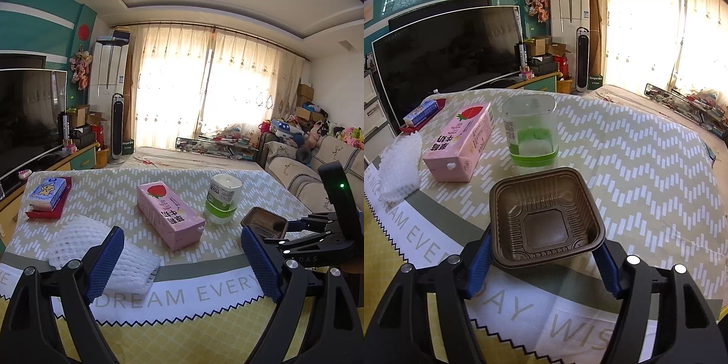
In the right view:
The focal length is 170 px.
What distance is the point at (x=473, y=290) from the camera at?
6.2 cm
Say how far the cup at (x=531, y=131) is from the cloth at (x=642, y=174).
13.0 cm
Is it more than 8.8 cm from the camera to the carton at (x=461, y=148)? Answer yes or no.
yes
